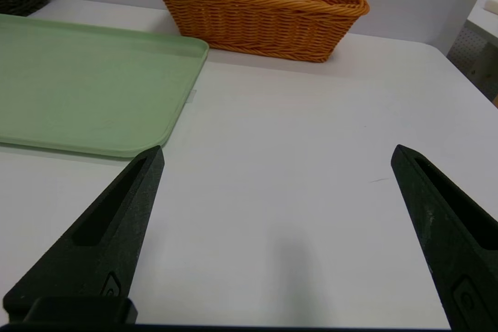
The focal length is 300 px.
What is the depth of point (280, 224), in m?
0.226
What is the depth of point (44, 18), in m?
0.475
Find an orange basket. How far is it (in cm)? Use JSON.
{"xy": [267, 27], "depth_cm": 40.6}
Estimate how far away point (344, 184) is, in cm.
26.3
